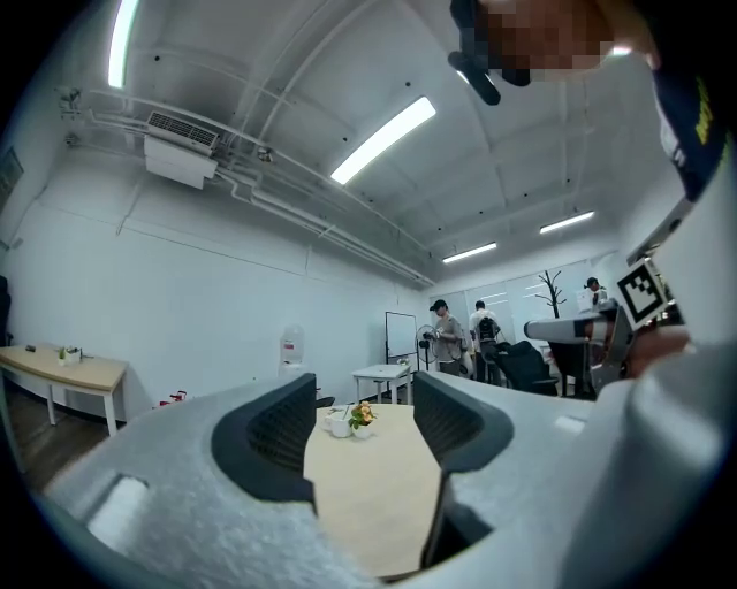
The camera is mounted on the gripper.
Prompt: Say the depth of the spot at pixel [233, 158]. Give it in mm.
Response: 1432 millimetres

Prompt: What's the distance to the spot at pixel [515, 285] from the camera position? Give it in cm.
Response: 361.5 centimetres

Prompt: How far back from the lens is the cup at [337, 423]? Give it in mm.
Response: 611 millimetres

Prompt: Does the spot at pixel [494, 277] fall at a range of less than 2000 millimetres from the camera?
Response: no

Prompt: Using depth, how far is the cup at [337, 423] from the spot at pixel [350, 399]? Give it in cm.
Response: 245.7 centimetres

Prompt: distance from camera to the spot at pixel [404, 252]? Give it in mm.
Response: 4660 millimetres

